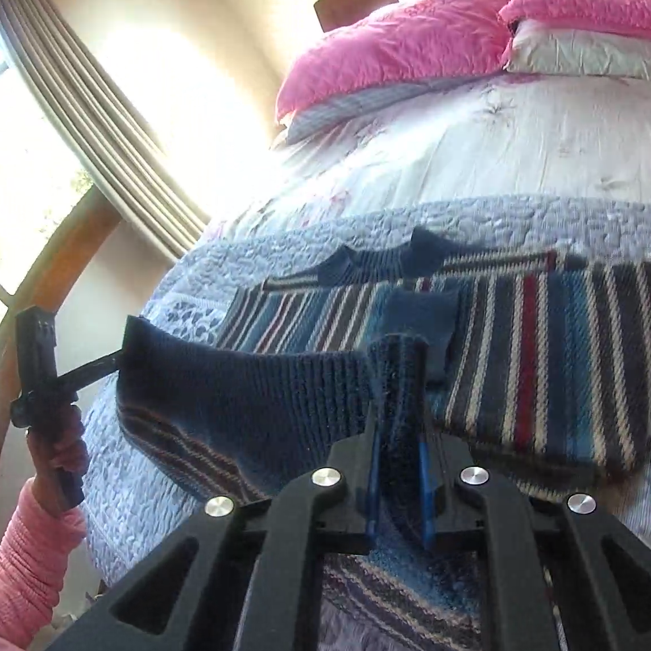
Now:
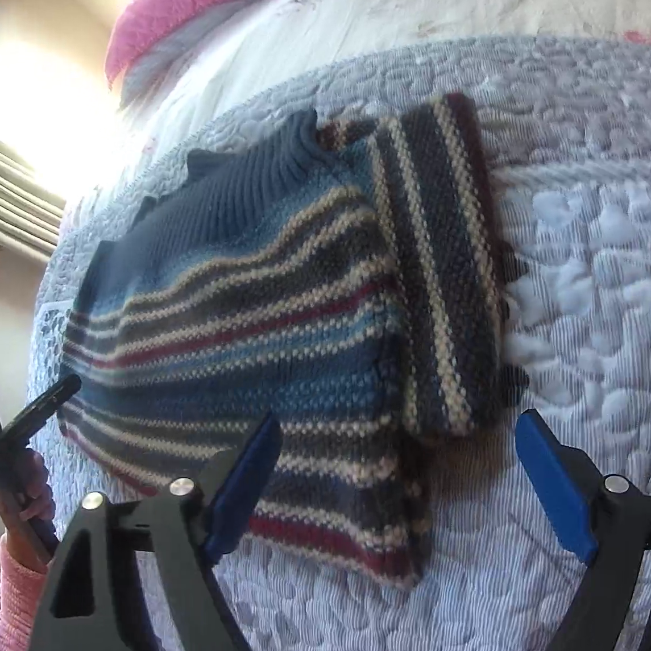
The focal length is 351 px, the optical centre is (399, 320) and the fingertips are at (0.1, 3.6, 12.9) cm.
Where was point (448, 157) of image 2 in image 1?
[640, 303]
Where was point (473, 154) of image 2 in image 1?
out of view
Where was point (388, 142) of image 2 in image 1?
[601, 280]
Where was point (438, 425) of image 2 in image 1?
[611, 464]
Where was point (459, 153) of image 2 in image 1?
[646, 302]
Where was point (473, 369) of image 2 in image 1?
[637, 435]
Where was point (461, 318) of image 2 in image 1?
[634, 404]
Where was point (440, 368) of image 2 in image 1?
[620, 430]
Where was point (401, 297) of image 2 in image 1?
[598, 382]
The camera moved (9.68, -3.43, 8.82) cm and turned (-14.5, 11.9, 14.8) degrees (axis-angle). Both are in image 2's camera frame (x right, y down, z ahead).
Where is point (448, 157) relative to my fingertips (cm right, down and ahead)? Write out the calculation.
Same point in image 1: (640, 303)
Lens distortion: too large to triangulate
Depth ≈ 15.5 cm
Right of the camera ≈ 2.4 cm
Down from the camera ≈ -7.9 cm
From the fingertips = (right, down, depth) − fingertips = (2.4, -7.9, 15.5) − (0.1, 3.6, 12.9) = (2.3, -11.5, 2.6) cm
Is that point where the fingertips would close? no
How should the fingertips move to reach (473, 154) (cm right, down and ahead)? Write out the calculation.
Same point in image 1: out of view, so can't triangulate
Depth ≈ 15.2 cm
Right of the camera ≈ 3.6 cm
Down from the camera ≈ -7.9 cm
From the fingertips = (right, down, depth) − fingertips = (3.6, -7.9, 15.2) − (0.1, 3.6, 12.9) = (3.5, -11.5, 2.3) cm
Is that point where the fingertips would close? no
